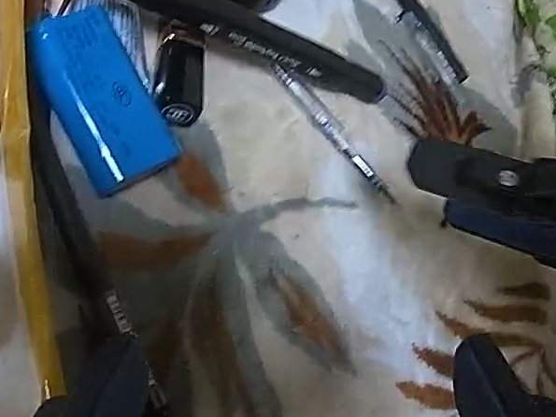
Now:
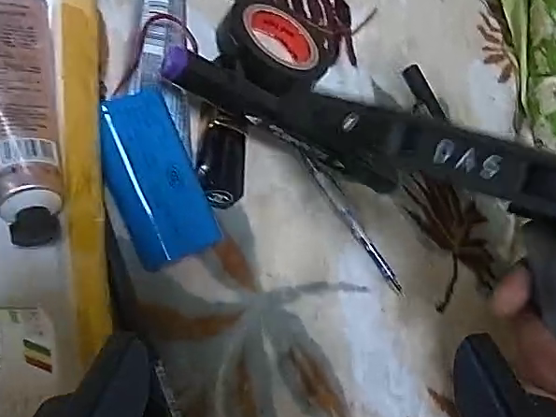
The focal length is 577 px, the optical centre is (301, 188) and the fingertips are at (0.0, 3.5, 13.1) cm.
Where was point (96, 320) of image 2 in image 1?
[28, 246]
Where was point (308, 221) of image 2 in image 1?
[283, 134]
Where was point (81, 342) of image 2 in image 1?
[20, 279]
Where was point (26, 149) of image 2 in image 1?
out of view
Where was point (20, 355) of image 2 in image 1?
out of view
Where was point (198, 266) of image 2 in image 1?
[158, 188]
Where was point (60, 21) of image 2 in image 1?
out of view
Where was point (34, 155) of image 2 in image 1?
out of view
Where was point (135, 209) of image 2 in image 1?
[80, 131]
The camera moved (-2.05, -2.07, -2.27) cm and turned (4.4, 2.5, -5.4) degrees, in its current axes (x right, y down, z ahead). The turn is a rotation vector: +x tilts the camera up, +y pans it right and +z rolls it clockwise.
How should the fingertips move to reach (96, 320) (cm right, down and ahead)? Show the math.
In image 1: (28, 246)
Lens distortion: too large to triangulate
Estimated depth ≈ 15.8 cm
Right of the camera ≈ -6.0 cm
Down from the camera ≈ 3.8 cm
Offset = (right, down, depth) - fingertips = (-6.0, 3.8, 15.8) - (0.0, 3.5, 13.1) = (-6.0, 0.3, 2.7) cm
Between the fingers? no
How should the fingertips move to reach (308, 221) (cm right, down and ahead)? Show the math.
In image 1: (283, 134)
Lens distortion: small
Corrected for the turn = (283, 134) rotated by (-4.4, -2.5, 5.4) degrees = (261, 176)
Parallax in x = 261 - 308 = -47 px
Pixels from centre = 261 - 301 = -40 px
Depth = (focal length * move right - pixels from centre * move ahead) / parallax = (577 * (-2.05) - (-40) * (-2.27)) / (-47) = (-1182.85 - 90.8) / (-47) = -1273.65 / (-47) = 27.1 cm
Right of the camera = (x - centre x) * depth / focal length = (308 - 301) * 27.1 / 577 = 0.3 cm
Down from the camera = (y - centre y) * depth / focal length = (221 - 188) * 27.1 / 577 = 1.5 cm
Offset = (right, down, depth) - fingertips = (0.3, 1.5, 27.1) - (0.0, 3.5, 13.1) = (0.3, -2.0, 14.0) cm
Between the fingers? no
